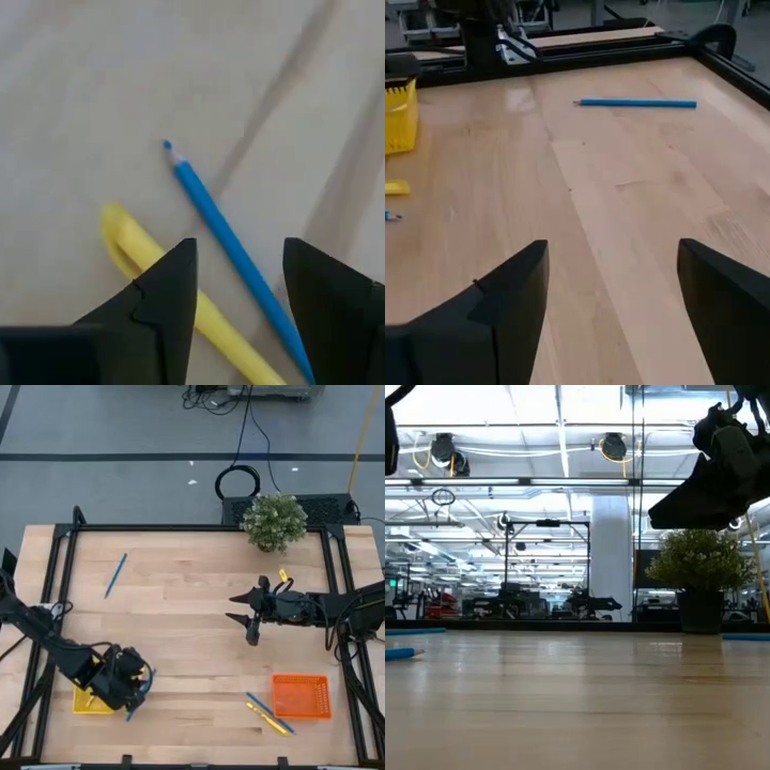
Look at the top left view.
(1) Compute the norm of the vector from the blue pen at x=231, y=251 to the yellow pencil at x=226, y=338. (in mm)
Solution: The segment joining the blue pen at x=231, y=251 and the yellow pencil at x=226, y=338 has a length of 34 millimetres.
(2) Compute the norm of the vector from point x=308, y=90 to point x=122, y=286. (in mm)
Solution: The segment joining point x=308, y=90 and point x=122, y=286 has a length of 128 millimetres.
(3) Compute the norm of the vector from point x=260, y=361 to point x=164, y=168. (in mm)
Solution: The segment joining point x=260, y=361 and point x=164, y=168 has a length of 89 millimetres.
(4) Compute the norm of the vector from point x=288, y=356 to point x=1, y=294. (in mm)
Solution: The segment joining point x=288, y=356 and point x=1, y=294 has a length of 117 millimetres.
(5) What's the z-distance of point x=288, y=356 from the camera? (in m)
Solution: The depth of point x=288, y=356 is 0.144 metres.
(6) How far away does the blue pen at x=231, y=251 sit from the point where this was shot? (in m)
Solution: The blue pen at x=231, y=251 appears at a camera distance of 0.146 metres.
